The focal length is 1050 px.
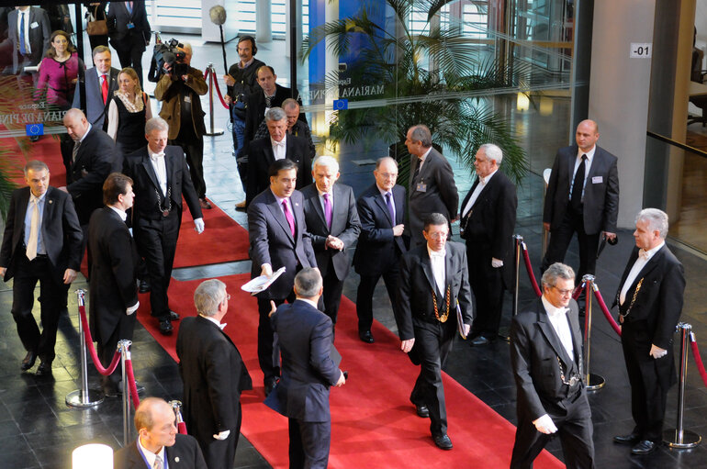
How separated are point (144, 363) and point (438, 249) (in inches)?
113

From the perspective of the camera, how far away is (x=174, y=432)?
522 centimetres

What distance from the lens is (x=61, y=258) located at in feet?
27.0

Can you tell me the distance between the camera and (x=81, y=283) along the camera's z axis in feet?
34.0

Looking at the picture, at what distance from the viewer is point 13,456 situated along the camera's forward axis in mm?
7098

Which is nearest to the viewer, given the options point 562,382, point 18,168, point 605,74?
point 562,382

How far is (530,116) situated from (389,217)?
3.68m

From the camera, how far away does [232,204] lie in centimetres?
1259

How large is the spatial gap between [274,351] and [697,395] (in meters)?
3.27

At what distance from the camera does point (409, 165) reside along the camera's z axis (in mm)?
11367

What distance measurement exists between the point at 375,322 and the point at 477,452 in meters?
2.52

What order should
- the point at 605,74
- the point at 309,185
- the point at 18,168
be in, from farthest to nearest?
the point at 605,74 → the point at 18,168 → the point at 309,185

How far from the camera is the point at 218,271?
1062cm

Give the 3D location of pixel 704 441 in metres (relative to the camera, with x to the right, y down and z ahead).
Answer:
(2.45, 1.45, 7.32)

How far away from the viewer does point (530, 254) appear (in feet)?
37.3

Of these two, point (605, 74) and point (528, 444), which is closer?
point (528, 444)

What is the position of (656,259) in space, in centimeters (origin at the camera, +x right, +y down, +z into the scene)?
(204, 17, 709)

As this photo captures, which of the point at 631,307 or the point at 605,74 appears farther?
the point at 605,74

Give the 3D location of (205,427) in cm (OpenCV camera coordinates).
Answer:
(-88, 114, 621)

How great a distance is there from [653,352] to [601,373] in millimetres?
1462

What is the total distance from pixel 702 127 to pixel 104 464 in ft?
30.3

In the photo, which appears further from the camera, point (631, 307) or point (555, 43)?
point (555, 43)

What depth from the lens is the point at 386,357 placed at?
28.8 ft
